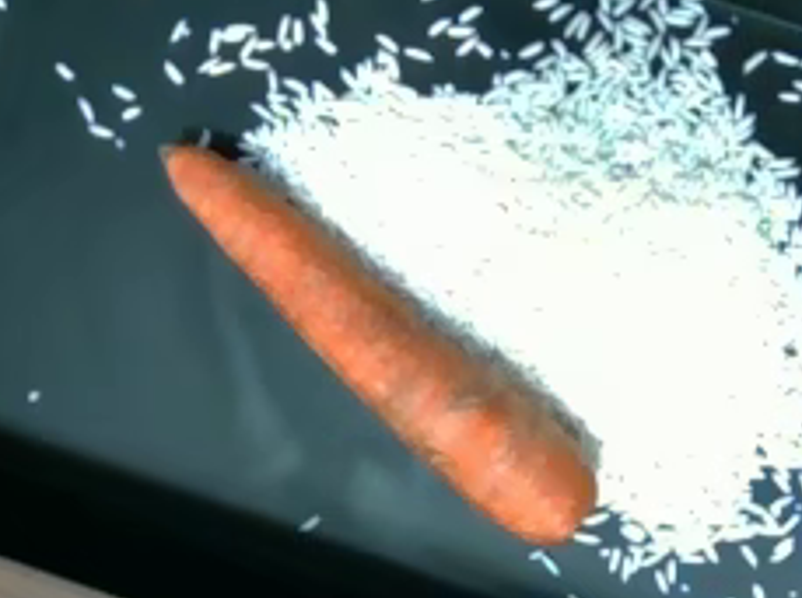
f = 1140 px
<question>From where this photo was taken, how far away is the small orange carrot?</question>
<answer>267mm</answer>
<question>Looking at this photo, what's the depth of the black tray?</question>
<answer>298mm</answer>
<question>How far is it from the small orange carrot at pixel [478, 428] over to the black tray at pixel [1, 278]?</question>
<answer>133mm</answer>
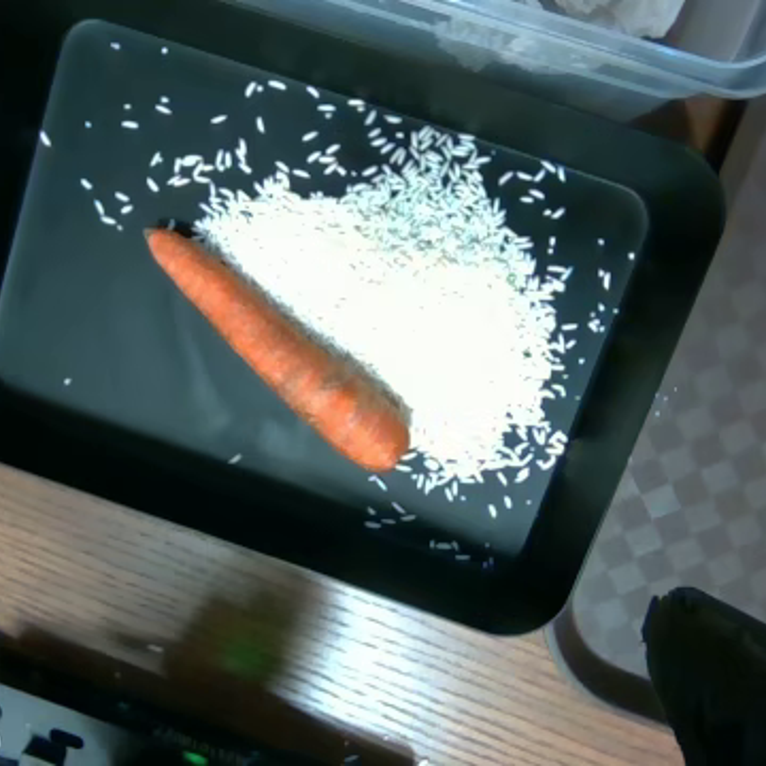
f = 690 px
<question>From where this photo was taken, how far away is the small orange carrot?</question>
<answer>268mm</answer>
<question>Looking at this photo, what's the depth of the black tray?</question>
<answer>300mm</answer>
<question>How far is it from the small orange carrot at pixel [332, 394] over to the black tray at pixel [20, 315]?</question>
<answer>143mm</answer>
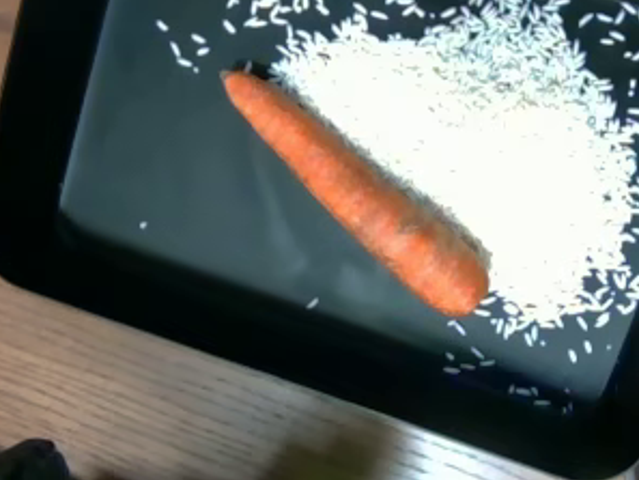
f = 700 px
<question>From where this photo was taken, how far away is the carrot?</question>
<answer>264mm</answer>
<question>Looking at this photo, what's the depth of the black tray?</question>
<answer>296mm</answer>
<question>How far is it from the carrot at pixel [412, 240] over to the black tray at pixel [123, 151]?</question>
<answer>131mm</answer>
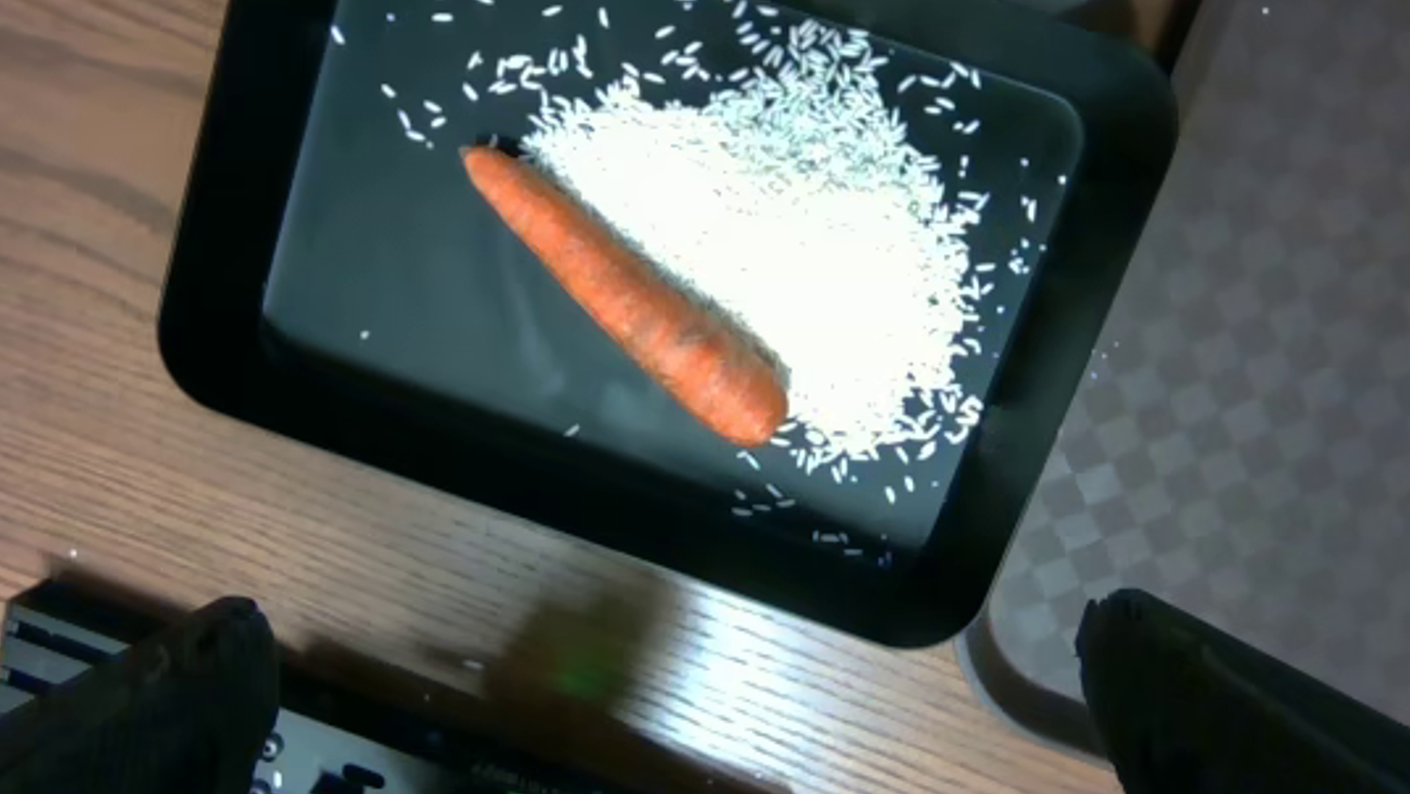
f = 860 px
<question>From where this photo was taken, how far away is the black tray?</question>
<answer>303mm</answer>
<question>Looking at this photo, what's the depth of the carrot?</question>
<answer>263mm</answer>
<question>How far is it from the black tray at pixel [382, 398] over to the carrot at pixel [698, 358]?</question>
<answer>119mm</answer>
